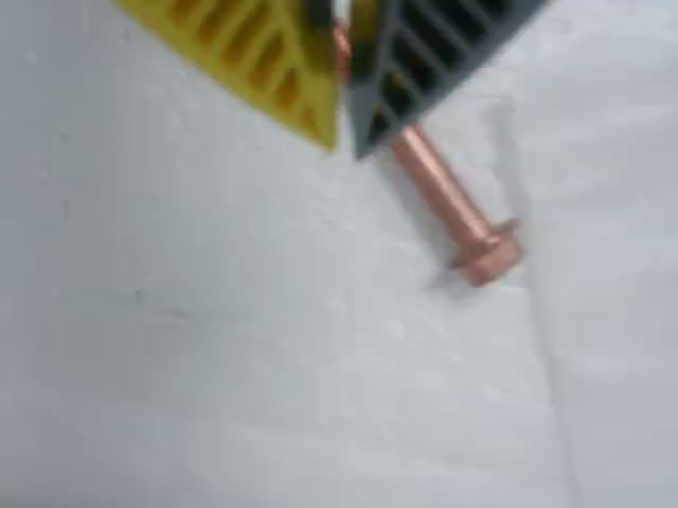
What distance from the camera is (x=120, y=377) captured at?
9.92 inches

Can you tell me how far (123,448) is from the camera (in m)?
0.241

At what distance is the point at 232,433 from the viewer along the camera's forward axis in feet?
0.791

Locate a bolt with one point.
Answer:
(450, 206)

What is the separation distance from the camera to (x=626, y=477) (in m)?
0.229

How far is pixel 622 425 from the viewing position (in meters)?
0.235

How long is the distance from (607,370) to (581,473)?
0.169 ft

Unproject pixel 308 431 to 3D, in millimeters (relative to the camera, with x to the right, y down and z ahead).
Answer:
(-9, 91, 240)

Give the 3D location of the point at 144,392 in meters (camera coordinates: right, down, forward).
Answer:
(-0.094, 0.074, 0.249)

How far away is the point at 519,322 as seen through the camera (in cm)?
25.3

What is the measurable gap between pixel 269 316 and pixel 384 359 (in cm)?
6.4

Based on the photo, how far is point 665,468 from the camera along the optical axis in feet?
0.750

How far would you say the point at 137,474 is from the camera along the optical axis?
0.778 feet

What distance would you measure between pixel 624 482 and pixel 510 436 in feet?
0.183

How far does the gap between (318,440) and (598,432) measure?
5.37 inches
